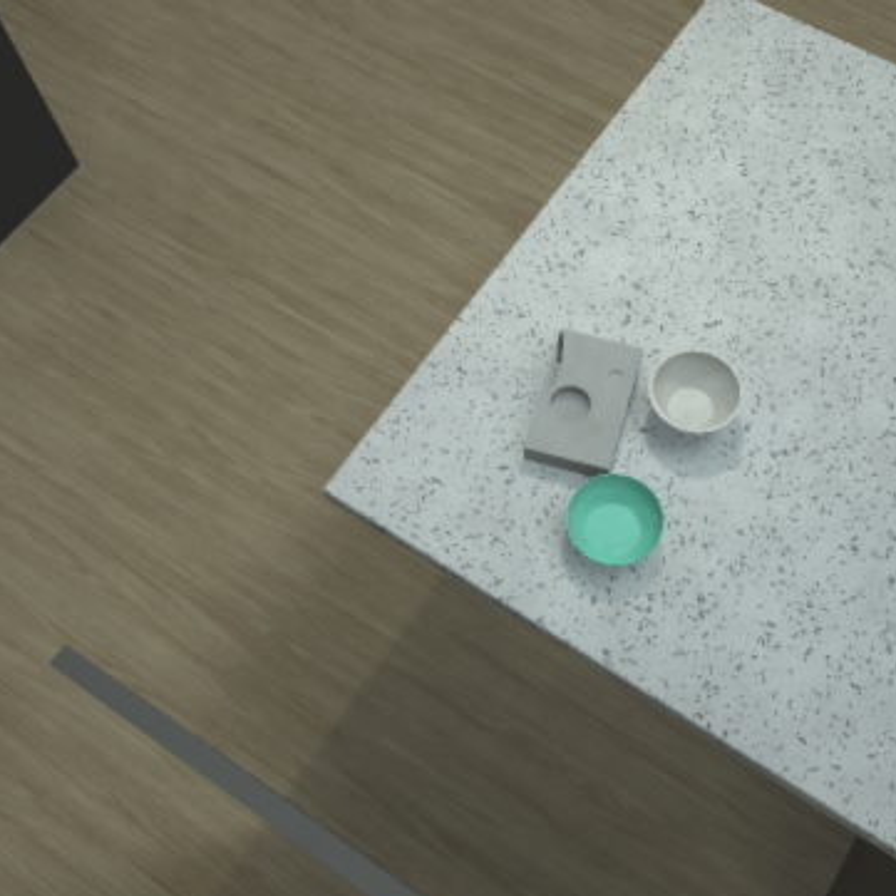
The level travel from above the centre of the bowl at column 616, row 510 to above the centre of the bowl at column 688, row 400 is 167 mm.
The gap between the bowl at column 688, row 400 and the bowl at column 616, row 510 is 68 mm.
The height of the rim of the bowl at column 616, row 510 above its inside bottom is 31 mm.
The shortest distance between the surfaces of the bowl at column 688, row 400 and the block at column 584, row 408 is 20 mm.
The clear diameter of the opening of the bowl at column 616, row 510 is 99 mm.
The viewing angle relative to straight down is 25 deg.
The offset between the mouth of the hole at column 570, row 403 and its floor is 16 mm.
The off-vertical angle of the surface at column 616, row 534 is 90 deg.
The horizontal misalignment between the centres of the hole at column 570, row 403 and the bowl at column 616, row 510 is 141 mm.
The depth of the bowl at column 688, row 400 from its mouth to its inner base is 42 mm.
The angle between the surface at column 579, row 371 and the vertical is 90 deg.
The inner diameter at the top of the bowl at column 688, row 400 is 92 mm.
